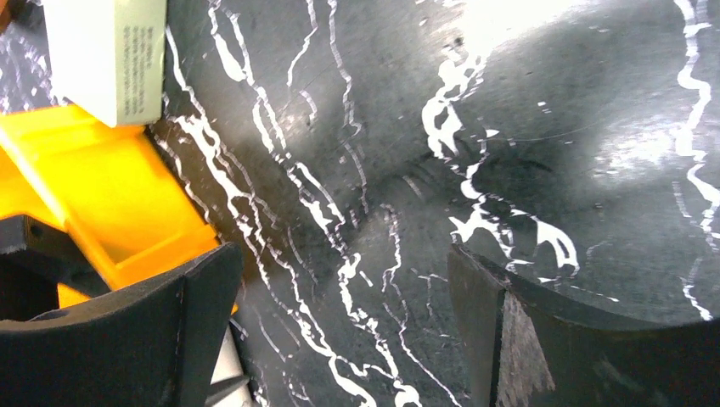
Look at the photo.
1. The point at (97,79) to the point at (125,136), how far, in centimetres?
Estimated: 4.4 cm.
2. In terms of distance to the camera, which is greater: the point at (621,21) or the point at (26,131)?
The point at (26,131) sits farther back.
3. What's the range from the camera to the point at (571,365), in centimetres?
Somewhere near 6.3 cm.
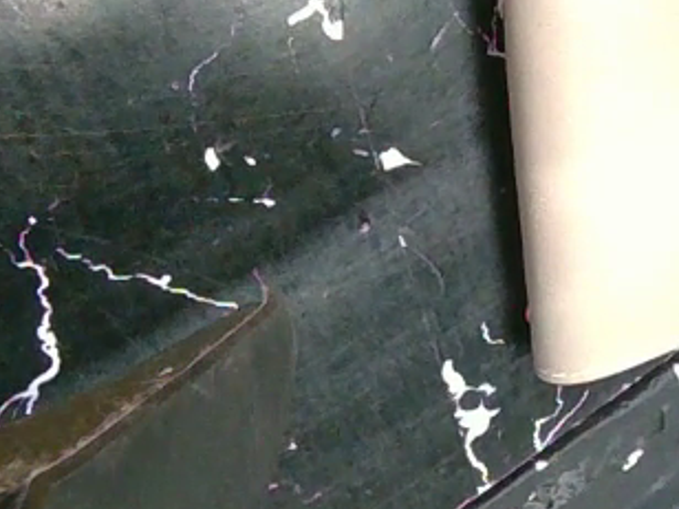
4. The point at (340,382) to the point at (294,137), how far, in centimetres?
Estimated: 5.5 cm.
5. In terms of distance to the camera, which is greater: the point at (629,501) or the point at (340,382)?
The point at (629,501) sits farther back.
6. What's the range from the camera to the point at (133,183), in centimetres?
Somewhere near 16.1 cm.
